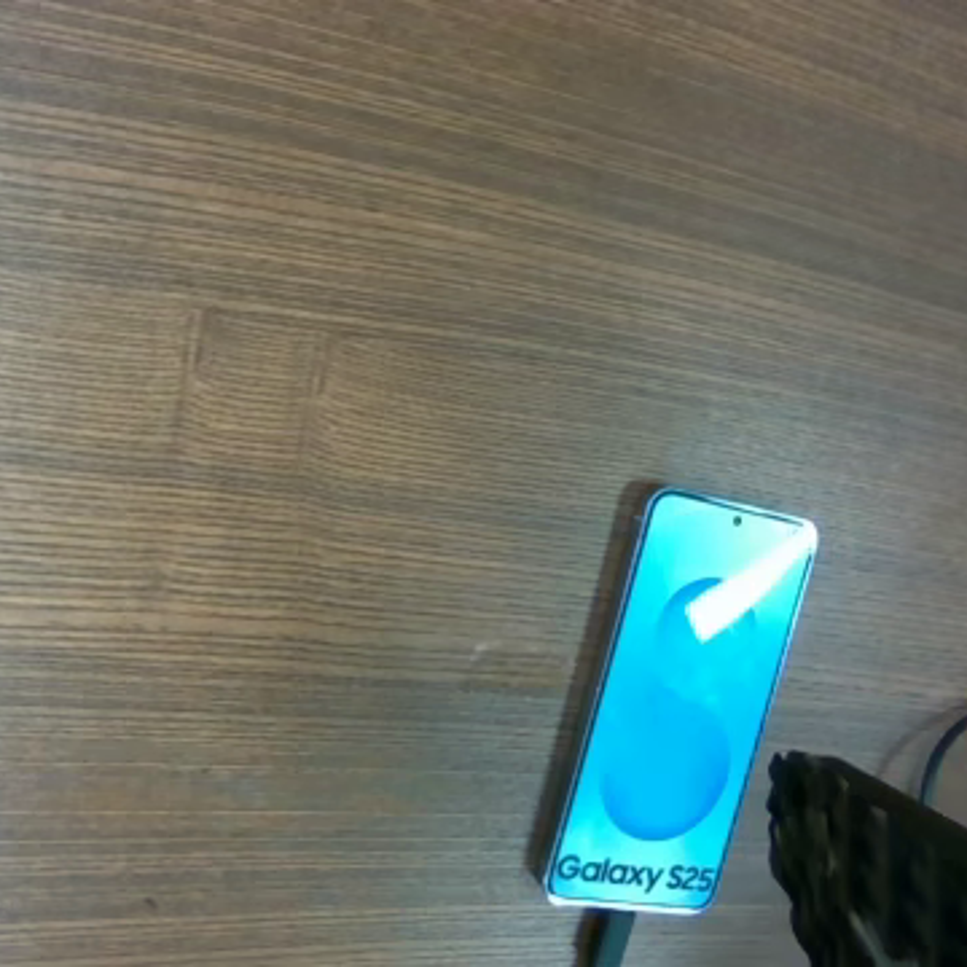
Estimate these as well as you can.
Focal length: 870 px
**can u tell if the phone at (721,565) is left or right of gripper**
right

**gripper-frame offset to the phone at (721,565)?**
11.4 cm right, then 8.2 cm down, then 18.3 cm forward

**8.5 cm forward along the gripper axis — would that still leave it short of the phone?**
yes

